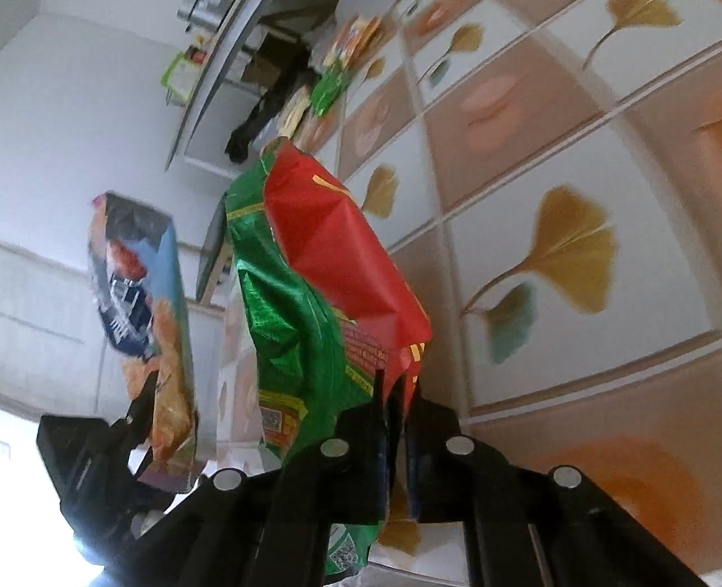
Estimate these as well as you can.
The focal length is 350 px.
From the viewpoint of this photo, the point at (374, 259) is 10.3 centimeters away.
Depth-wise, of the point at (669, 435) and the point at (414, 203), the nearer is the point at (669, 435).
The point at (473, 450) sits 7.4 centimeters from the camera.
